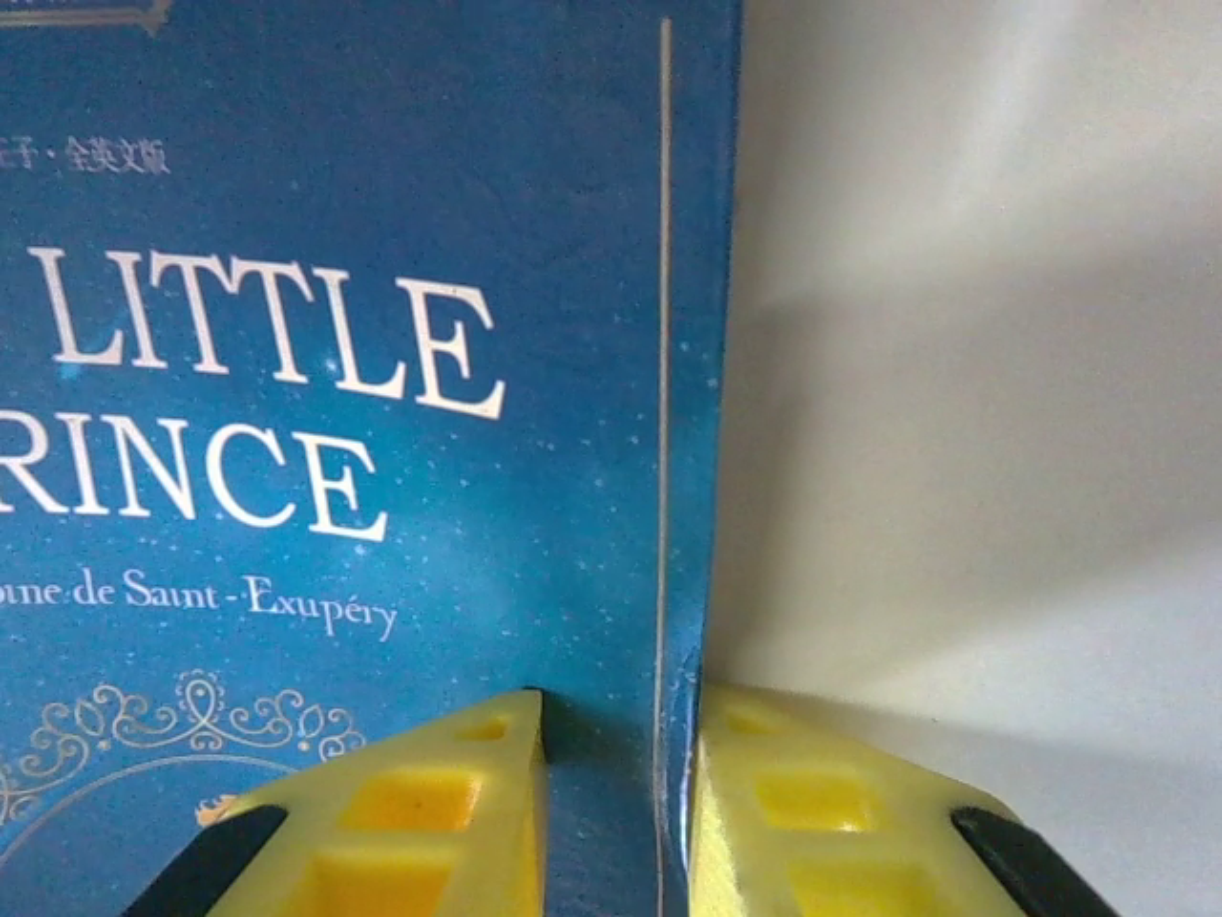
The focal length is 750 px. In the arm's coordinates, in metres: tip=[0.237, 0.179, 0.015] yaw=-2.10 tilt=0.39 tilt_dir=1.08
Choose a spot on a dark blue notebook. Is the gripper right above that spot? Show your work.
Dark blue notebook: pixel (363, 276)
Spot straight below the gripper: (618, 726)
Error right in the image ≈ -0.024 m
Error up in the image ≈ 0.055 m
Image right, in the arm's axes = (cos(yaw), sin(yaw)) = (cos(-2.10), sin(-2.10)) = (-0.505, -0.863)
Image up, in the arm's axes = (-sin(yaw), cos(yaw)) = (0.863, -0.505)
Move = error right * image right + error up * image up = -0.024 * (-0.505, -0.863) + 0.055 * (0.863, -0.505) = (0.060, -0.007) m
Goal = tip + move = (0.237, 0.179) + (0.060, -0.007) = (0.297, 0.172) m
Length of the move = sqrt(0.060^2 + (-0.007)^2) = 0.060 m
Lined up (within 0.02 m)? 0.060 >= 0.02, so no
